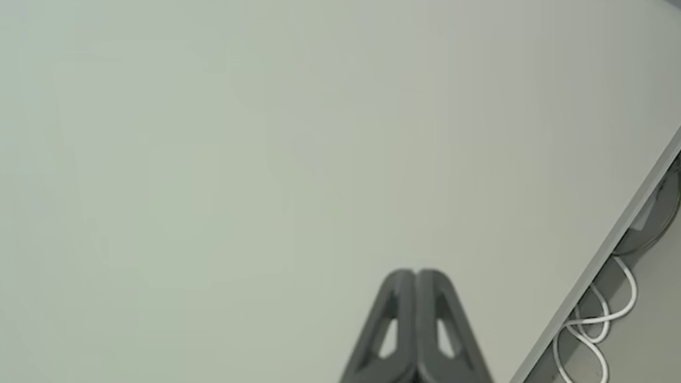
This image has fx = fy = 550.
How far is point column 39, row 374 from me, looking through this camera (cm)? Approximately 79.9 cm.
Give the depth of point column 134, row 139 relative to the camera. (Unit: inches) Approximately 26.6 in.
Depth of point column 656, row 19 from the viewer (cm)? Approximately 61.3 cm.
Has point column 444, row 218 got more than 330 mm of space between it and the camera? Yep.
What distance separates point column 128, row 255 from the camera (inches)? Approximately 28.7 in.
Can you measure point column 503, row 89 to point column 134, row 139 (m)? Approximately 0.430 m.
